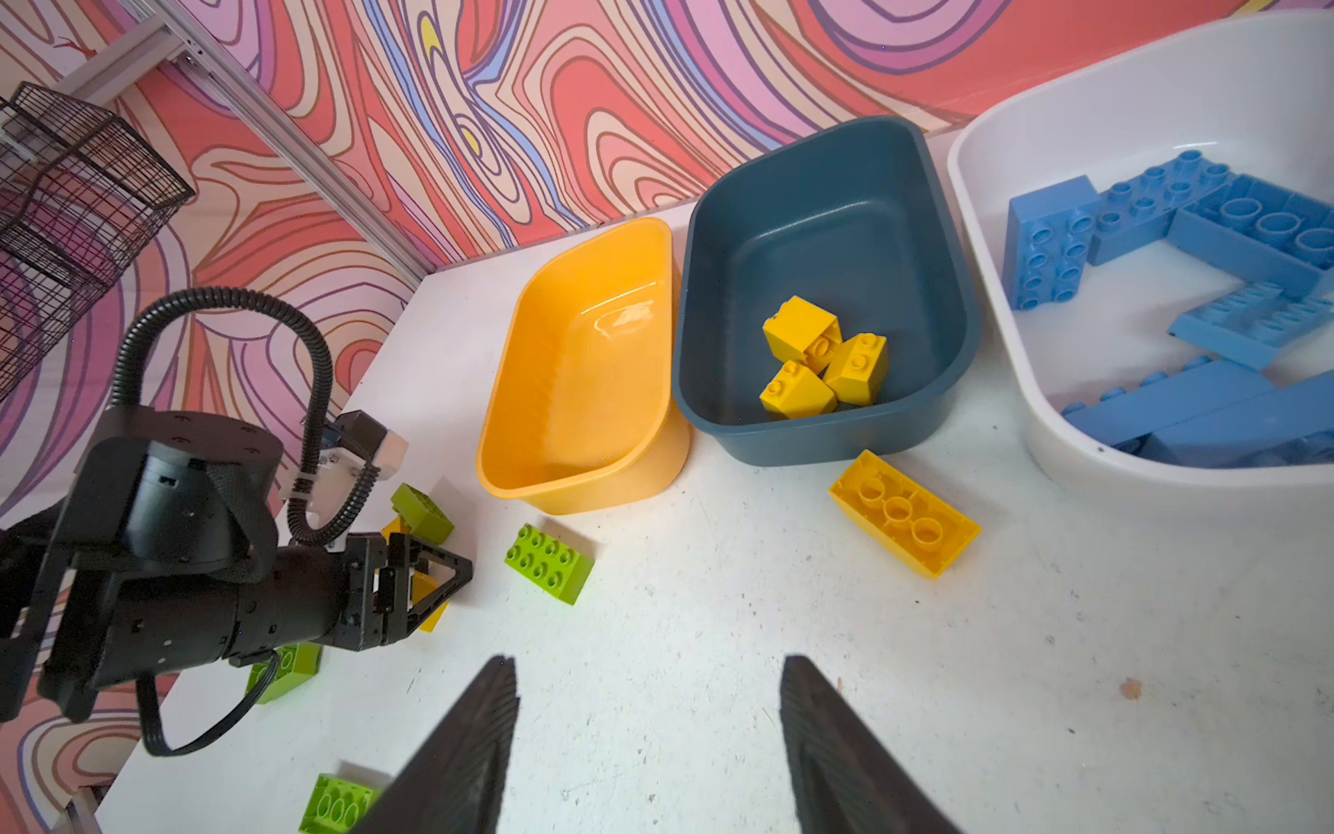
The width of the yellow lego at (919, 528) is 3.4 cm.
Comparing the yellow lego at (919, 528) with the dark blue bin, the nearer to the camera is the yellow lego.
From the white container at (1155, 102) to the yellow lego at (919, 528) it is 27.7 cm.
